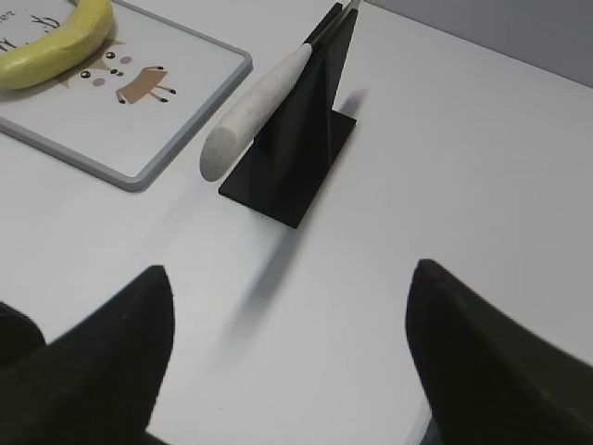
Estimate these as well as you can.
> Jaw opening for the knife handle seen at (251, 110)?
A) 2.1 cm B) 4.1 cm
A) 2.1 cm
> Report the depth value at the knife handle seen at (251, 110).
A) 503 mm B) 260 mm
B) 260 mm
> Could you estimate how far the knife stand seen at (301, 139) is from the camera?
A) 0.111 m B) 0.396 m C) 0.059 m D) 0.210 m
B) 0.396 m
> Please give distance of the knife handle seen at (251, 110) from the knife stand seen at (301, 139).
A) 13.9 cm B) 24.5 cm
A) 13.9 cm
